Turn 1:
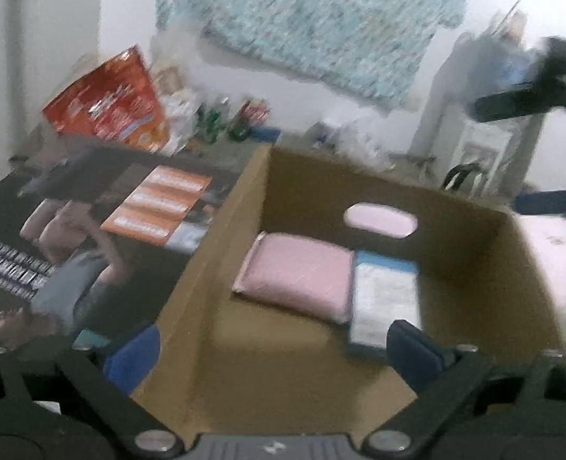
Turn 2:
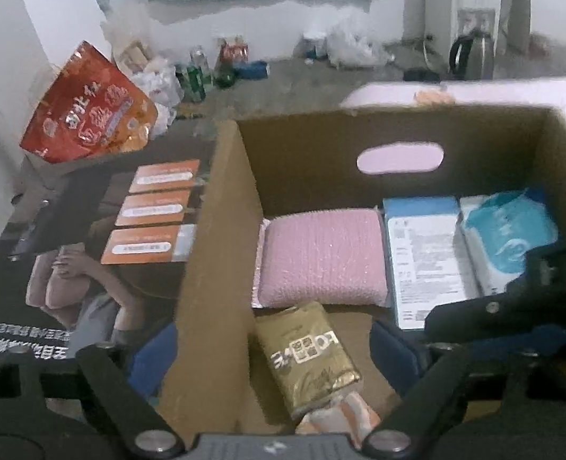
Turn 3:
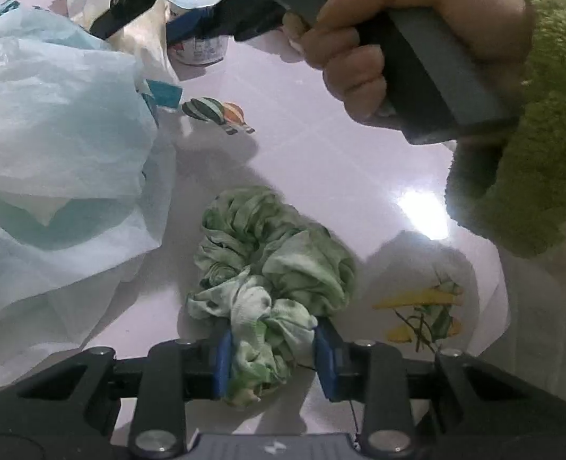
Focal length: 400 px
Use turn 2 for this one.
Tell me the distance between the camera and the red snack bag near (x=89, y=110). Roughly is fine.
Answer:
~1.14 metres
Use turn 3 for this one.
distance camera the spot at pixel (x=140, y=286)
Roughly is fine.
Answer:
~0.20 metres
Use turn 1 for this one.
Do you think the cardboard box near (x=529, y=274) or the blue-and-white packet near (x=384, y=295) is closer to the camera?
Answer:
The cardboard box
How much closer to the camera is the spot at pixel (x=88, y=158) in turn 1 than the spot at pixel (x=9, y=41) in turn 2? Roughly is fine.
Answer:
0.27 metres
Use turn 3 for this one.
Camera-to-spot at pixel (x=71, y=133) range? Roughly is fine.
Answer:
~0.12 metres
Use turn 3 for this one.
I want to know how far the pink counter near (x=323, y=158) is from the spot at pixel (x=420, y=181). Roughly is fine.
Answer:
~0.08 metres
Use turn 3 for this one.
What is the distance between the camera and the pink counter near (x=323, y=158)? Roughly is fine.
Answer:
~0.30 metres
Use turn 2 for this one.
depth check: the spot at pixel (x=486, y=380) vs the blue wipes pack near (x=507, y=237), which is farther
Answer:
The blue wipes pack near (x=507, y=237)
